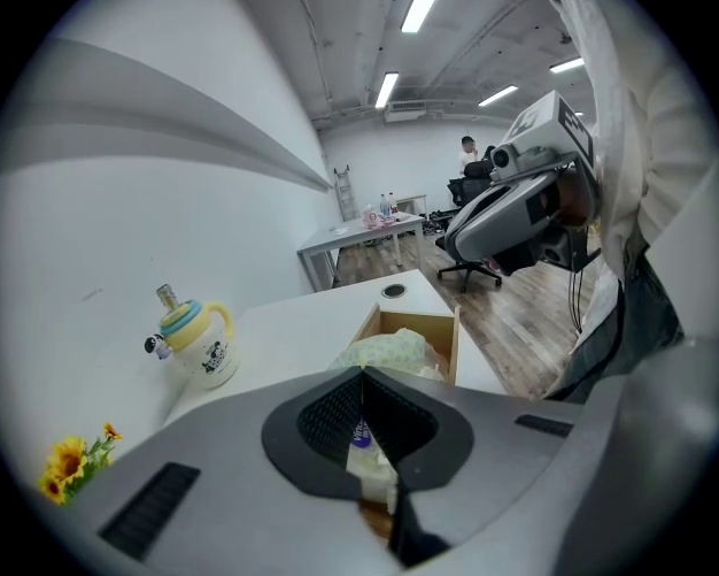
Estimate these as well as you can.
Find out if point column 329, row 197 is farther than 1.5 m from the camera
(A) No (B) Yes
B
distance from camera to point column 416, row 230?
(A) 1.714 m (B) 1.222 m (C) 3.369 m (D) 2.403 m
B
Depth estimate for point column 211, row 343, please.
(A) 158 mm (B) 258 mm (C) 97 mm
B
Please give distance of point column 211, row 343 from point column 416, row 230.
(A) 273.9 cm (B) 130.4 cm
B
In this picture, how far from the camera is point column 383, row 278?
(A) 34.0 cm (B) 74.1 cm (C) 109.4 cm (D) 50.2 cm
D
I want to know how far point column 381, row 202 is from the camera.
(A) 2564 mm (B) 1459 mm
B
